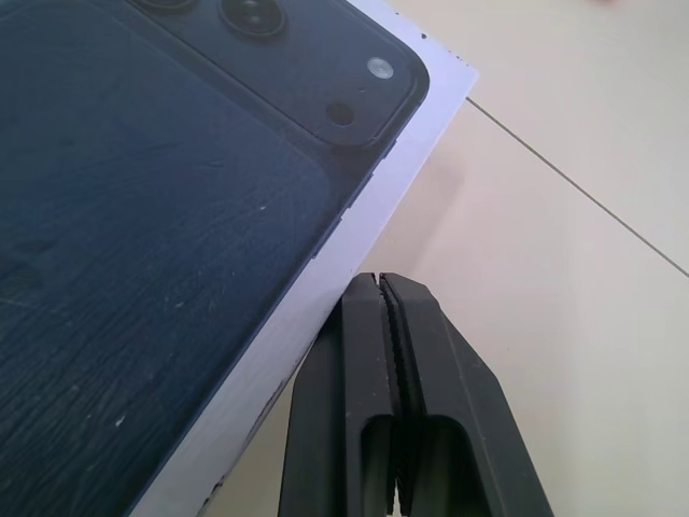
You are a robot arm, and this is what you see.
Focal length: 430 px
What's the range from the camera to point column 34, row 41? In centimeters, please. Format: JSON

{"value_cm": 8.6}

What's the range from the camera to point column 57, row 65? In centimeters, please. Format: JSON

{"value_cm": 8.4}

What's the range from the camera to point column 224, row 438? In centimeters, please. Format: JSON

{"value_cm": 6.8}

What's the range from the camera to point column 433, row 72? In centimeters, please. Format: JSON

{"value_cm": 11.1}

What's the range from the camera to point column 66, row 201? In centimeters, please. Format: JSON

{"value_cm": 7.5}

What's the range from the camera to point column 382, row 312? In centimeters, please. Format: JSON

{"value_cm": 8.1}

